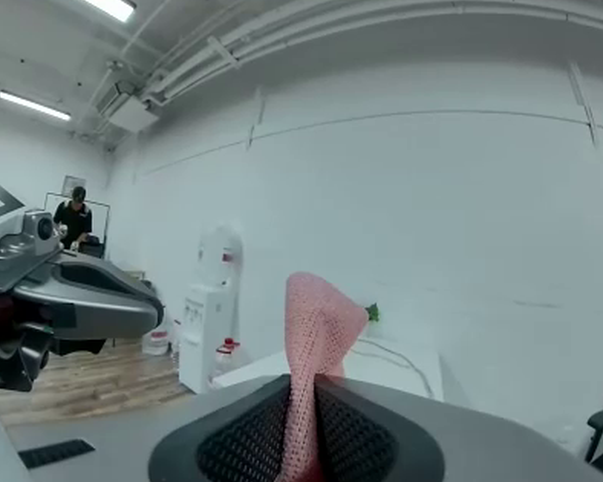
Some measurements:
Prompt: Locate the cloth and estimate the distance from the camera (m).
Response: (x=314, y=348), 0.10 m

